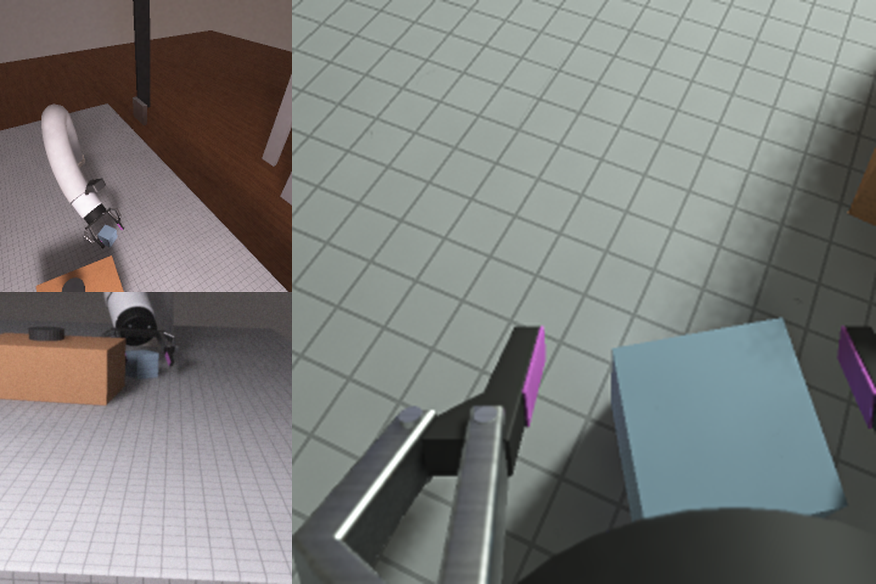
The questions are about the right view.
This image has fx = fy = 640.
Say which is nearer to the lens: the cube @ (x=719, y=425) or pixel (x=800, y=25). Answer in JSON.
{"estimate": "cube @ (x=719, y=425)"}
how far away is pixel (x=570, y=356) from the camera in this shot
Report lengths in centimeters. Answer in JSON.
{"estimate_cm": 19.1}
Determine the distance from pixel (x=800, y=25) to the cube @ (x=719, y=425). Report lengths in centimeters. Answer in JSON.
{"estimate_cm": 18.6}
